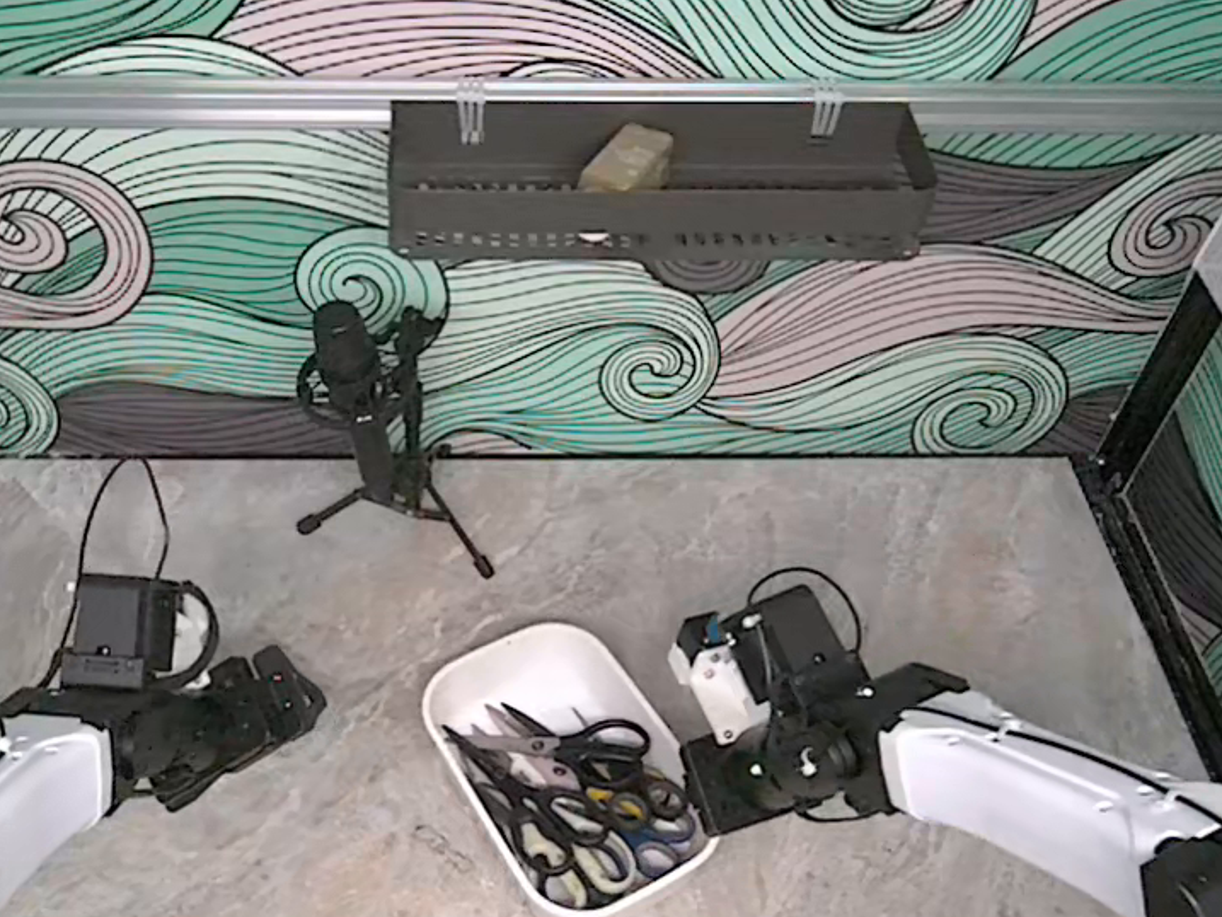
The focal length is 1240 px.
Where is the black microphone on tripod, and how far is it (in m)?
(365, 367), 0.982 m
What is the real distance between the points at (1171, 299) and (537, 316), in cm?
57.7
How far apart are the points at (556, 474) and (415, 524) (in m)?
0.158
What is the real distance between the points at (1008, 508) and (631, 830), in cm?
54.4
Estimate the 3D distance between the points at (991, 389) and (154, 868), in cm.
90.2
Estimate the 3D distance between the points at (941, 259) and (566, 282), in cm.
33.6
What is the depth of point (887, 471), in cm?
120.7
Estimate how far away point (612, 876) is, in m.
0.924
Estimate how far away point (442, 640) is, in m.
1.099
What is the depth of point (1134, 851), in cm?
51.2
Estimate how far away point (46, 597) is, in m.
1.129
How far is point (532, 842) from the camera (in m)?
0.935
